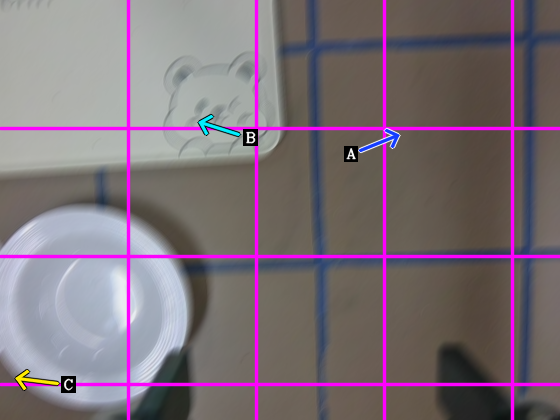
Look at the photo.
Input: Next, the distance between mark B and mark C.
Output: 38.3 cm
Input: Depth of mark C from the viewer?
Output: 49.2 cm
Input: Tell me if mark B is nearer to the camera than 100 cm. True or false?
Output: true
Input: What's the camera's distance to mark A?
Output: 45.2 cm
